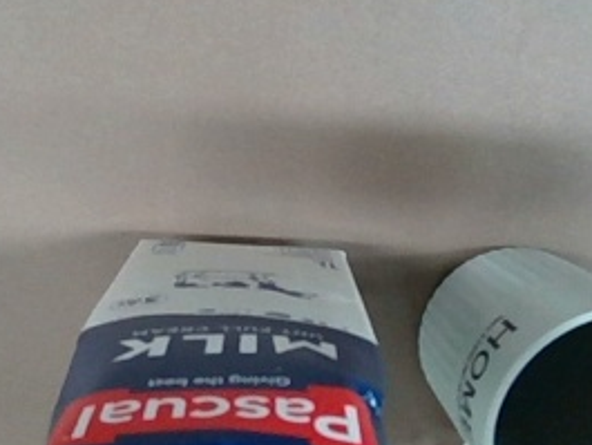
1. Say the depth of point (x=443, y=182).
The camera is 34.7 cm from point (x=443, y=182).
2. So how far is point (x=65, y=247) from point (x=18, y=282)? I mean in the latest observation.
Roughly 2.4 cm in a straight line.
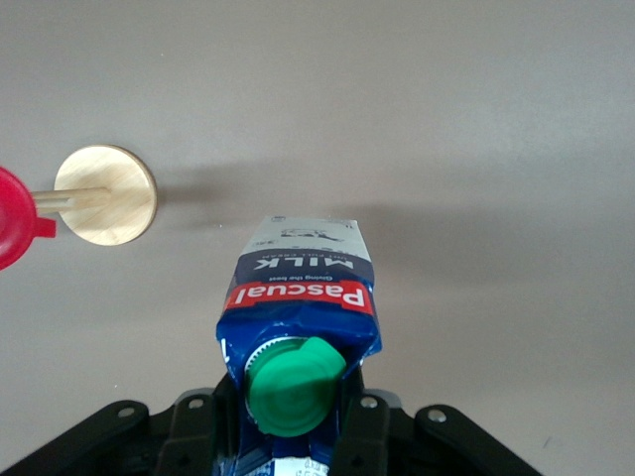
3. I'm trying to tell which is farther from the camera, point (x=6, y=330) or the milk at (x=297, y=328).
I think point (x=6, y=330).
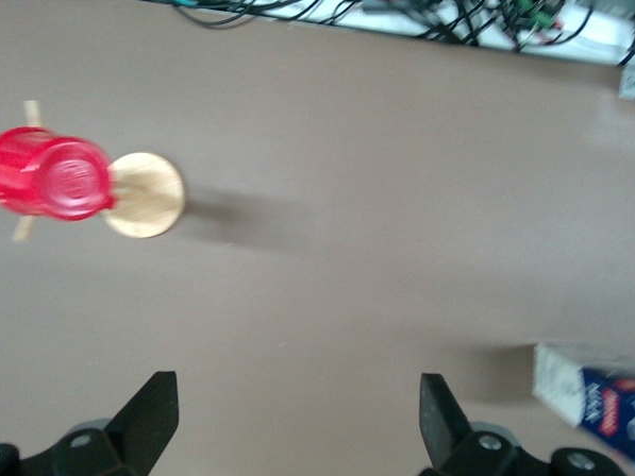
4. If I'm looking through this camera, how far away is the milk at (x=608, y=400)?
About 42.3 cm.
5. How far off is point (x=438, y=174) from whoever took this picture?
58.6 cm, roughly.
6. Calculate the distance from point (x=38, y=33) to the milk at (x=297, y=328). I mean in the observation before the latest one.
Looks like 53.0 cm.
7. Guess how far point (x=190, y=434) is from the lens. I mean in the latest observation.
Roughly 61.1 cm.
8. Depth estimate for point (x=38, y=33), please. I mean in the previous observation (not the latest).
About 44.7 cm.
